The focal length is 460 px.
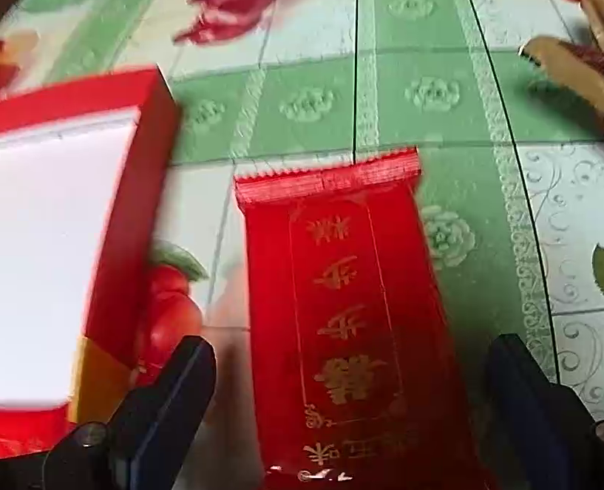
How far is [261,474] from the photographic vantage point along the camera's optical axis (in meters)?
0.118

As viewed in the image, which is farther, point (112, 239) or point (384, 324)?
point (112, 239)

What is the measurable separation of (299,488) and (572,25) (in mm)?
231

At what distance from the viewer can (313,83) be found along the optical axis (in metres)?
0.189

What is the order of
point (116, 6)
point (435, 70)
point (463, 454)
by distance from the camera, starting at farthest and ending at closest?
point (116, 6) → point (435, 70) → point (463, 454)

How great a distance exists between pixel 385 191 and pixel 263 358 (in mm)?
64

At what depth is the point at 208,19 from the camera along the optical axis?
235 mm

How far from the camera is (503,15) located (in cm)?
19.0

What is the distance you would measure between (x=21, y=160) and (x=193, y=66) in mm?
101

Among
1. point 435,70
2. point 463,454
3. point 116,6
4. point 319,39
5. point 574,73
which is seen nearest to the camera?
point 463,454

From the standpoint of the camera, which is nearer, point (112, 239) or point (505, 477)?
point (505, 477)

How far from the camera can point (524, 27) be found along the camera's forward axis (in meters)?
0.184

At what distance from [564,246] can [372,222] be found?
0.210 ft

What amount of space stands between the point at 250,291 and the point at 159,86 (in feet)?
0.319

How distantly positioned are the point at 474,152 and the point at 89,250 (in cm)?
14.9

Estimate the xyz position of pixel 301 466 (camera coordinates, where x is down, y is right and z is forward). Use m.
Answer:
(0.055, -0.001, 0.104)

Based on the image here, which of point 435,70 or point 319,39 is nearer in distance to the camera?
point 435,70

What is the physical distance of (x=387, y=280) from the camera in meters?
0.124

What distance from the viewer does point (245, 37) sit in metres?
0.217

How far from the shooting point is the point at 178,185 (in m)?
0.176

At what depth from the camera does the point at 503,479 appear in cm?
10.2

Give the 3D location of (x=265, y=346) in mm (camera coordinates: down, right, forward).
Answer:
(27, -10, 121)

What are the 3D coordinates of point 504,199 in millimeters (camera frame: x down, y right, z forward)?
(-15, 68, 143)
